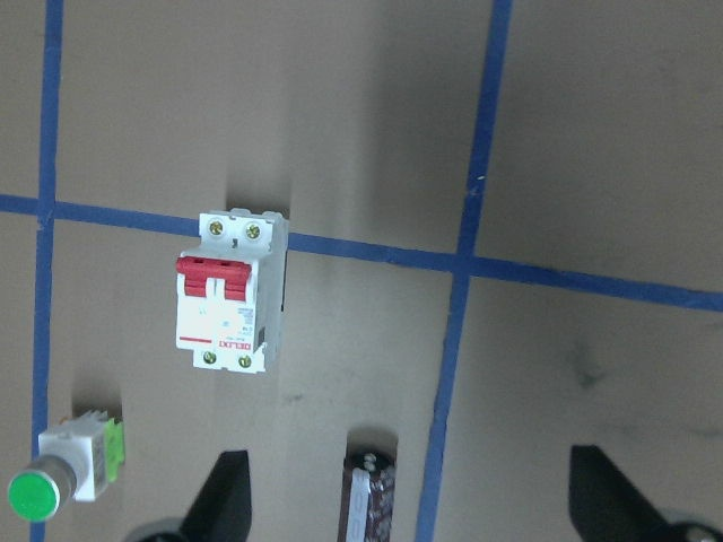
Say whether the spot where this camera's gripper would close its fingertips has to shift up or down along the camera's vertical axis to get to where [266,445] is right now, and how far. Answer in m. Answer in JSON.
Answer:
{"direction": "down", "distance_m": 0.050}

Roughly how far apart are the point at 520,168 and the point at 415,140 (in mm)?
60

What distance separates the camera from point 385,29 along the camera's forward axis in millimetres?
283

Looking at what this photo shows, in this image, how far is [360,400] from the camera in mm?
314

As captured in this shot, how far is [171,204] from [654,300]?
0.924 ft

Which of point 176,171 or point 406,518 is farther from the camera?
point 406,518

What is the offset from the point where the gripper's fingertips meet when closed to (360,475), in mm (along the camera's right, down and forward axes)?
(-15, 62, 146)

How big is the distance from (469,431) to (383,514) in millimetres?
71

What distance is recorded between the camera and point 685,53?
0.898ft

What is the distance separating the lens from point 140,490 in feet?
1.088

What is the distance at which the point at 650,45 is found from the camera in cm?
27.4

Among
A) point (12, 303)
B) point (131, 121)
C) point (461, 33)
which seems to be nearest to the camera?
point (461, 33)

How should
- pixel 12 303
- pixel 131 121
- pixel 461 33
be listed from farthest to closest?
pixel 12 303 → pixel 131 121 → pixel 461 33

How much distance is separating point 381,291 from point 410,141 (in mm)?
86

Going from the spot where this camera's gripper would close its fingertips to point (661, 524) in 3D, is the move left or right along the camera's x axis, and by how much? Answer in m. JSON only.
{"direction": "right", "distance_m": 0.051}

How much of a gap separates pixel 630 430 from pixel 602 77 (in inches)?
7.93

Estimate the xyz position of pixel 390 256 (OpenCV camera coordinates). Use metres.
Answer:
(0.014, -0.008, 0.299)

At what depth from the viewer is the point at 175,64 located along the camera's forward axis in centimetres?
29.3

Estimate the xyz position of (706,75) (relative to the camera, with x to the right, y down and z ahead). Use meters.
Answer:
(0.180, -0.103, 0.275)

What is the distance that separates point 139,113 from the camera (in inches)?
11.71

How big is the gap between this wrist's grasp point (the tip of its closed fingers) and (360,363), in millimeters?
150

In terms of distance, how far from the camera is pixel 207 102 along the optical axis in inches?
11.60

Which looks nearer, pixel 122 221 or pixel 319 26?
pixel 319 26

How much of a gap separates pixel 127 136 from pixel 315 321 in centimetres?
15.2

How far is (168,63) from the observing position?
0.293 metres

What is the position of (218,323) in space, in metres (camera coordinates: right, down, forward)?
(-0.073, 0.027, 0.260)

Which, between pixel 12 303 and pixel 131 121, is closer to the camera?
pixel 131 121
